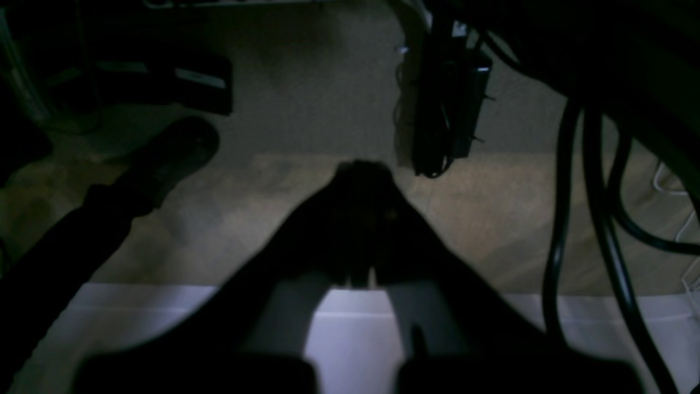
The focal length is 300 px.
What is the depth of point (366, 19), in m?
0.549
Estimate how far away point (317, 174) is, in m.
0.786
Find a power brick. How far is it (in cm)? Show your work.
Location: (449, 104)
Opposite edges: (417, 93), (489, 97)
Span in the image = √((489 − 417)² + (97 − 93)²) = 72 px
Real span ≈ 13.7 cm
Distance from the camera = focal length × real span ÷ span in the image = 300 × 13.7 ÷ 72 = 57.1 cm
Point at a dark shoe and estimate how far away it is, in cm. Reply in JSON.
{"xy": [175, 148], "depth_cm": 67.8}
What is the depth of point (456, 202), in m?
0.845
